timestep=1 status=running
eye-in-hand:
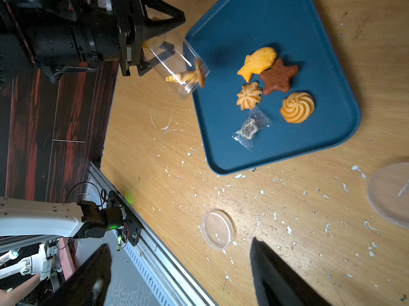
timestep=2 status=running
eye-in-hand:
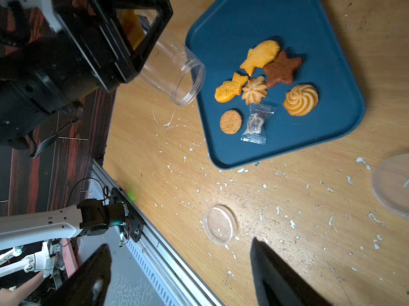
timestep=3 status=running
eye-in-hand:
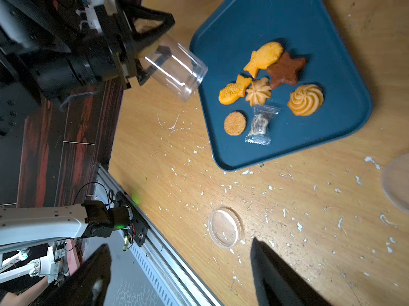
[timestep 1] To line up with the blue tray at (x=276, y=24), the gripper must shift right.
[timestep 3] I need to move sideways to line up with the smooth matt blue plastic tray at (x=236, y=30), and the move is 11 cm right.
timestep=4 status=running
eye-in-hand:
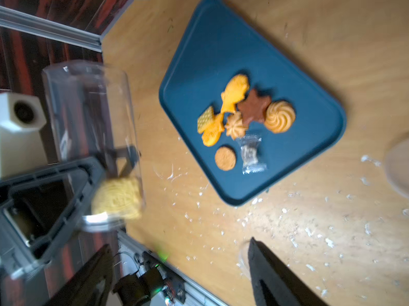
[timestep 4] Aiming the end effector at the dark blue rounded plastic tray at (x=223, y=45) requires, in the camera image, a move up.
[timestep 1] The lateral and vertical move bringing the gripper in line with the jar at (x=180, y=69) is 0 cm left and 8 cm up.
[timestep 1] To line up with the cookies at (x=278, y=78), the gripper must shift right.
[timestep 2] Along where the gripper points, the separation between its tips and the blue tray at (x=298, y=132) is 18 cm.
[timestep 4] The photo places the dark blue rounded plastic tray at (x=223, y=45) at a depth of 30 cm.
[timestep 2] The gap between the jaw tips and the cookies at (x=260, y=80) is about 28 cm.
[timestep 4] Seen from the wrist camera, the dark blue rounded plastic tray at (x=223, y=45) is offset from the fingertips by 7 cm right.
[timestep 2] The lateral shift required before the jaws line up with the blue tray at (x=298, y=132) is 17 cm right.
